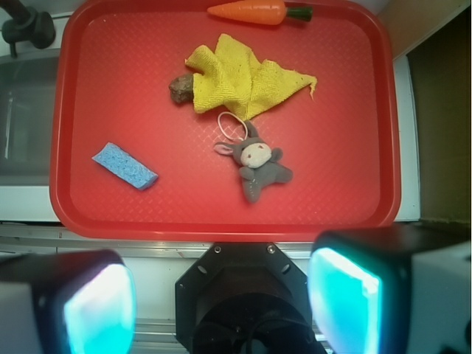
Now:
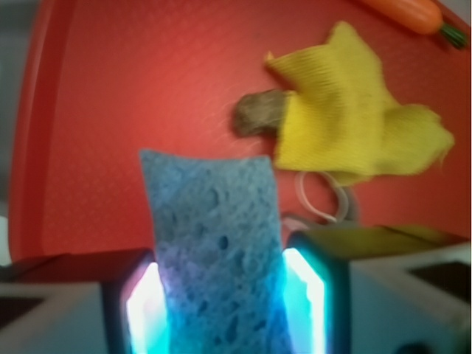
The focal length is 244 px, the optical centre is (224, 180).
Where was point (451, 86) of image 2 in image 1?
[309, 49]
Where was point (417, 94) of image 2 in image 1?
[283, 60]
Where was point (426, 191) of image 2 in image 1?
[308, 116]
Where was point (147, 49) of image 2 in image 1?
[121, 72]
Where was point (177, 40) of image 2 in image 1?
[135, 64]
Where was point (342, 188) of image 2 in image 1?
[243, 121]
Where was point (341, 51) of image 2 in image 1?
[222, 48]
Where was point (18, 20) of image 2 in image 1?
[48, 70]
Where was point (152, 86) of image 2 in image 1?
[126, 90]
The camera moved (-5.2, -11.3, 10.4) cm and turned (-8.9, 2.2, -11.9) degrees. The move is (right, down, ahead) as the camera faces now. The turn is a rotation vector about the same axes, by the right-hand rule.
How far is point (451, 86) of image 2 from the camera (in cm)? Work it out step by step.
Same point in image 1: (309, 49)
Lens distortion: too large to triangulate
Depth ≈ 17.9 cm
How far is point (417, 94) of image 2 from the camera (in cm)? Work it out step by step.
Same point in image 1: (283, 60)
Lens distortion: too large to triangulate
Depth ≈ 17.7 cm
